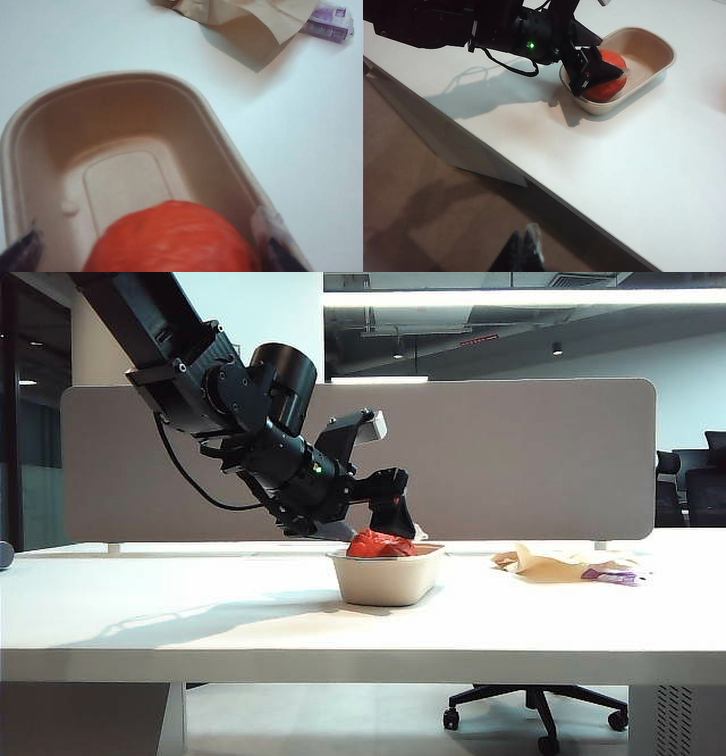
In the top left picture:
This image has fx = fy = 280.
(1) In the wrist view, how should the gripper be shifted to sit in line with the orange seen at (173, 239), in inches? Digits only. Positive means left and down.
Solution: (-0.3, -0.1)
